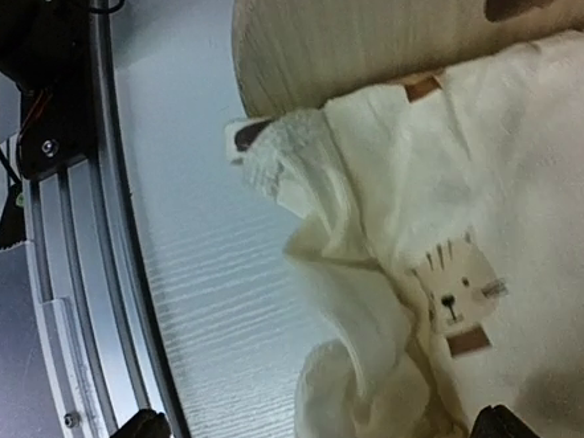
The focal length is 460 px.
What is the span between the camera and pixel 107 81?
1.101 ft

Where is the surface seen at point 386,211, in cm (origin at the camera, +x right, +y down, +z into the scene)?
(2.8, -0.2, 13.4)

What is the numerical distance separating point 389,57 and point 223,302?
197 mm

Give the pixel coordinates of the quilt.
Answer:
(574,219)

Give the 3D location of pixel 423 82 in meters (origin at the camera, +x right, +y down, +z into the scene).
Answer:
(0.041, -0.043, 0.134)

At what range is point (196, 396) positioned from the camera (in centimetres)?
27.3

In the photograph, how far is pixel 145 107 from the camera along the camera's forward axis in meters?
0.329

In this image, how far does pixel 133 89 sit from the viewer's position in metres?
0.336

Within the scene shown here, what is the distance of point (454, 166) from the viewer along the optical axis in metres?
0.126

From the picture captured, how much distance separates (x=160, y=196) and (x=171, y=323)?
8.7 centimetres

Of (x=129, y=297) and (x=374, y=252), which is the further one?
(x=129, y=297)

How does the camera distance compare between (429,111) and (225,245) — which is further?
(225,245)

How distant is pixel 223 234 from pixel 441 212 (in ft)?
0.622

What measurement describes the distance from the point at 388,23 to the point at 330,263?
7.1 cm

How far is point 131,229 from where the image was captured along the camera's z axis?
305 millimetres

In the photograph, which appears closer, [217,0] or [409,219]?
[409,219]

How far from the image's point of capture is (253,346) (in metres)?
0.273

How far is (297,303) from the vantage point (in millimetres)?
274
